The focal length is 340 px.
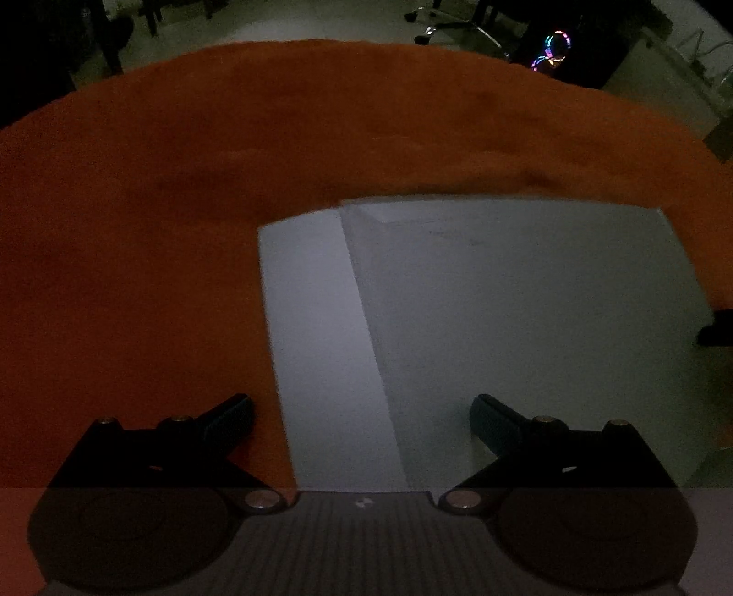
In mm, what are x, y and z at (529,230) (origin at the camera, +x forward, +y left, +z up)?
(219, -120, 64)

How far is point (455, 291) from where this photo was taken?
0.633 ft

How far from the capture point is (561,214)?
23.2cm

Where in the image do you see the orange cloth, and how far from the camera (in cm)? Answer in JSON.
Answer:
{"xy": [137, 229], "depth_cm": 17.9}

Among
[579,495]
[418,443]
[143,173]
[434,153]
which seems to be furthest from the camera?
[434,153]

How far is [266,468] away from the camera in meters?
0.15

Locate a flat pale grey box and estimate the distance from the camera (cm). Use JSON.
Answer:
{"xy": [504, 321], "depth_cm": 19.1}

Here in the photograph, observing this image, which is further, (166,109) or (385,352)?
(166,109)

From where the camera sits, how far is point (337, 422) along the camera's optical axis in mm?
161

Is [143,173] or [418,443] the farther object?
[143,173]

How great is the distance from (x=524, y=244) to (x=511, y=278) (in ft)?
0.11

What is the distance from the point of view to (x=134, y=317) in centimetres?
16.2

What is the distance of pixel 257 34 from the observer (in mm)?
1042

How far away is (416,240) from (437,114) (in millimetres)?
137

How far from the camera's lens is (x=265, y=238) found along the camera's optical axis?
0.19 m

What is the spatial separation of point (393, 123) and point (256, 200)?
126 mm

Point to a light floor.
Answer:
(298,23)

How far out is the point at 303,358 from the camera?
170mm

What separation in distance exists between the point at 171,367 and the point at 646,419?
312mm

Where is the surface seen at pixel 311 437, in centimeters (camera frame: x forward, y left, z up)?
(15.7, 2.4, -5.6)
